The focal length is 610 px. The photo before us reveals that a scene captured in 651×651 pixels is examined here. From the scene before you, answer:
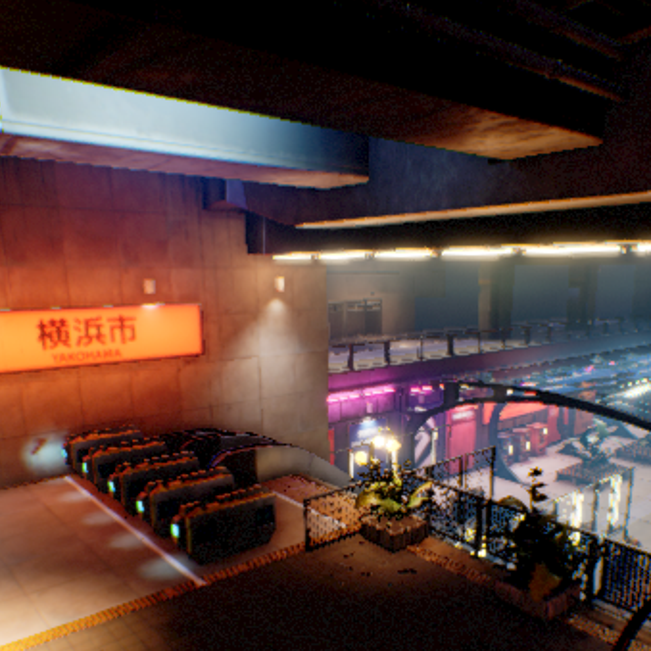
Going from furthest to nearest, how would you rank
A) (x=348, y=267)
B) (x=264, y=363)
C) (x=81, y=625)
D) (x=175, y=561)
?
(x=348, y=267) > (x=264, y=363) > (x=175, y=561) > (x=81, y=625)

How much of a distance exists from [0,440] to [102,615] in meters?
8.56

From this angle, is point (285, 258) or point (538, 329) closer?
point (285, 258)

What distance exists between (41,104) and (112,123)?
1.04m

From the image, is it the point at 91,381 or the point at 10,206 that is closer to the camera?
the point at 10,206

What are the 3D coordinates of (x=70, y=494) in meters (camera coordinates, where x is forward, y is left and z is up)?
(16.18, 6.71, -4.55)

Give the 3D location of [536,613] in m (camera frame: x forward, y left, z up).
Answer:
(9.37, -3.53, -4.80)

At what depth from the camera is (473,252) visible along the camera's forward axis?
48.2 feet

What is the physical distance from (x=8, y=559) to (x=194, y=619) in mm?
4945

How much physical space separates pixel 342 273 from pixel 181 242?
36.6 m

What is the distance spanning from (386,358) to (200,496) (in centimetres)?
1958

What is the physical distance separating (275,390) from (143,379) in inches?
191

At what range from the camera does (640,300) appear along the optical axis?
2695 inches

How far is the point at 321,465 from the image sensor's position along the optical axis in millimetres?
18011

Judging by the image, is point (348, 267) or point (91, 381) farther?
point (348, 267)

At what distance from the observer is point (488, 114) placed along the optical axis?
331 inches

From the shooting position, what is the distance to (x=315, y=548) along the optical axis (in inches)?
482

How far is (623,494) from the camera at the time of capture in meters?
31.6

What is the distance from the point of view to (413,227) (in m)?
15.2

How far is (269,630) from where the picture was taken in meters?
9.41

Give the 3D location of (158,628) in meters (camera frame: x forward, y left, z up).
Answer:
(9.60, 2.75, -5.01)

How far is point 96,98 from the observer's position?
35.2 feet

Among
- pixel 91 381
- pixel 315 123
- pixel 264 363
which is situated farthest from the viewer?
pixel 264 363
